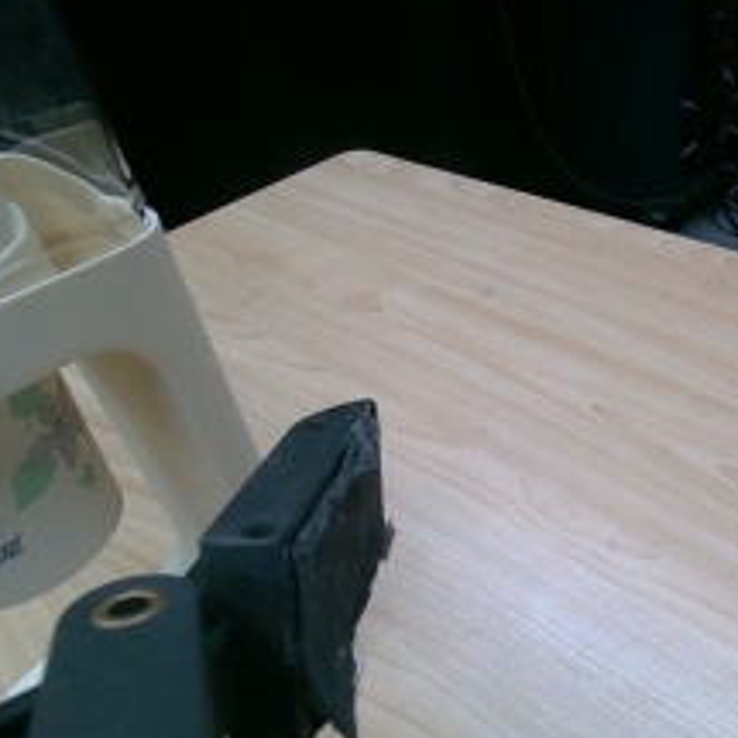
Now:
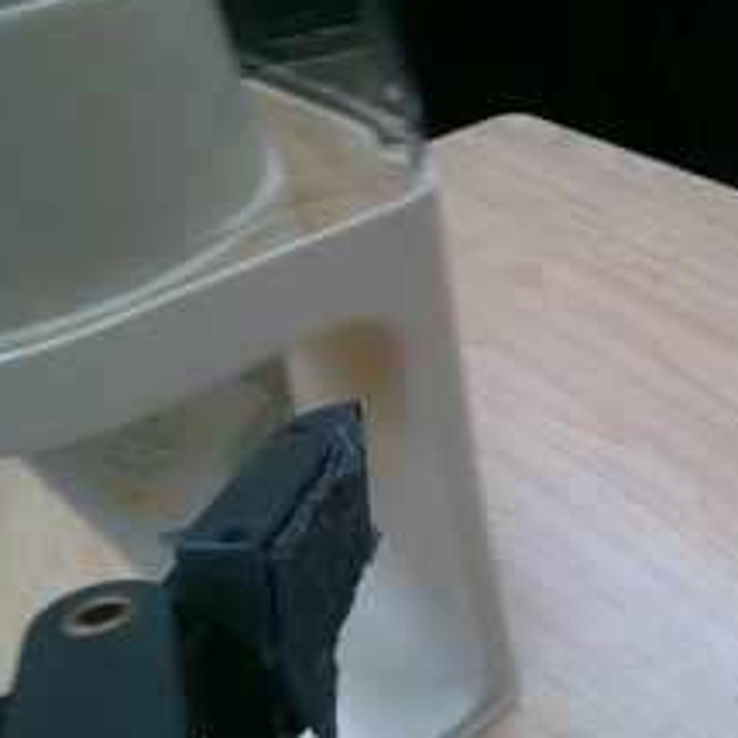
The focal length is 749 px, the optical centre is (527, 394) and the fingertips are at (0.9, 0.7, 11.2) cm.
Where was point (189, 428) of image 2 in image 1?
out of view
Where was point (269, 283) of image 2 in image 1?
[17, 319]
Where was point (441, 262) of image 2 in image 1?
[184, 290]
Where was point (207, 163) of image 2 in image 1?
out of view
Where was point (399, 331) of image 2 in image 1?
[150, 356]
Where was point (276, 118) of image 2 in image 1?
[28, 180]
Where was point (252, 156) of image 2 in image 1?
out of view
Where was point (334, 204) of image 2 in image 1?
[80, 246]
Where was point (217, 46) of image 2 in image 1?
out of view
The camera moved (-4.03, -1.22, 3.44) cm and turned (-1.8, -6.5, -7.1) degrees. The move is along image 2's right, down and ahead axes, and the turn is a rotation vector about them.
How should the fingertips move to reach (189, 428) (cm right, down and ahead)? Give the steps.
Same point in image 1: out of view, so can't triangulate
Depth by eye ≈ 15.2 cm
Right of the camera = (x - centre x) · depth / focal length = (189 - 527) · 15.2 / 749 = -6.9 cm
Down from the camera = (y - centre y) · depth / focal length = (428 - 394) · 15.2 / 749 = 0.7 cm
Offset = (right, down, depth) - fingertips = (-6.9, 0.7, 15.2) - (0.9, 0.7, 11.2) = (-7.8, 0.0, 4.0) cm
Between the fingers? no
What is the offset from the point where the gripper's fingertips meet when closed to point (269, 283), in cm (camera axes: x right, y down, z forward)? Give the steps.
Same point in image 1: (17, 319)
Lens distortion: small
With the camera's turn undone = (17, 319) rotated by (1.8, 6.5, 7.1) degrees = (144, 247)
Parallax in x = 144 - 269 = -125 px
Pixels from centre = 144 - 527 = -383 px
Depth = (focal length · move right - pixels from centre · move ahead) / parallax = (749 · (-4.03) - (-383) · 3.44) / (-125) = (-3018.47 - (-1317.52)) / (-125) = -1700.95 / (-125) = 13.6 cm
Right of the camera = (x - centre x) · depth / focal length = (269 - 527) · 13.6 / 749 = -4.7 cm
Down from the camera = (y - centre y) · depth / focal length = (283 - 394) · 13.6 / 749 = -2.0 cm
Offset = (right, down, depth) - fingertips = (-4.7, -2.0, 13.6) - (0.9, 0.7, 11.2) = (-5.6, -2.7, 2.4) cm
Between the fingers? no
